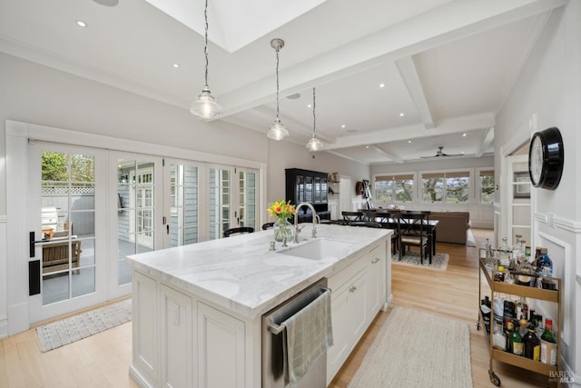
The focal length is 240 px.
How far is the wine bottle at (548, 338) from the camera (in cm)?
160.9
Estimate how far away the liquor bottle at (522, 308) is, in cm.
177.7
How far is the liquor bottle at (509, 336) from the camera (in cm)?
177.1
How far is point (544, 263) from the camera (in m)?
1.690
